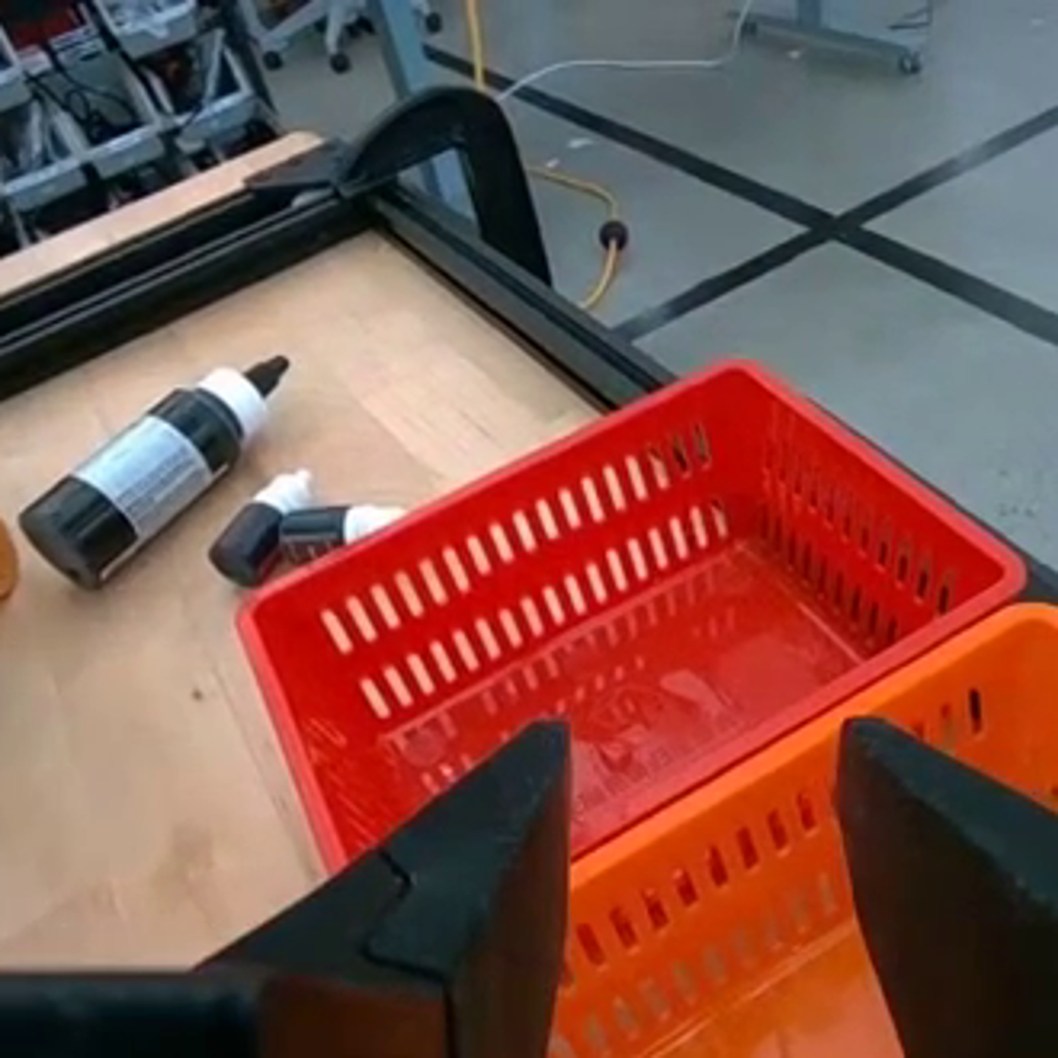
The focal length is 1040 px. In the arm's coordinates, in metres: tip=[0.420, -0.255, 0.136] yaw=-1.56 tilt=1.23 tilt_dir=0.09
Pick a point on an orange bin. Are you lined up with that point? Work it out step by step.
Orange bin: at (1053, 713)
Where the gripper would land, going straight down: below the image
Offset right in the image ≈ 0.063 m
Offset up in the image ≈ 0.068 m
Image right, in the arm's axes = (cos(yaw), sin(yaw)) = (cos(-1.56), sin(-1.56)) = (0.011, -1.000)
Image up, in the arm's axes = (-sin(yaw), cos(yaw)) = (1.000, 0.011)
Move = offset right × image right + offset up × image up = 0.063 × (0.011, -1.000) + 0.068 × (1.000, 0.011) = (0.069, -0.062) m
Target = tip + move = (0.420, -0.255) + (0.069, -0.062) = (0.489, -0.317) m
Length of the move = √(0.069² + (-0.062)²) = 0.093 m
Lined up (within 0.02 m)? 0.093 ≥ 0.02, so no
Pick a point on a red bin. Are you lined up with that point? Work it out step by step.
Red bin: at (629, 610)
Where the gripper would land, going straight down: below the image
Offset right in the image ≈ -0.027 m
Offset up in the image ≈ 0.153 m
Image right, in the arm's axes = (cos(yaw), sin(yaw)) = (cos(-1.56), sin(-1.56)) = (0.011, -1.000)
Image up, in the arm's axes = (-sin(yaw), cos(yaw)) = (1.000, 0.011)
Move = offset right × image right + offset up × image up = -0.027 × (0.011, -1.000) + 0.153 × (1.000, 0.011) = (0.153, 0.029) m
Target = tip + move = (0.420, -0.255) + (0.153, 0.029) = (0.573, -0.226) m
Length of the move = √(0.153² + 0.029²) = 0.156 m
Lined up (within 0.02 m)? 0.156 ≥ 0.02, so no
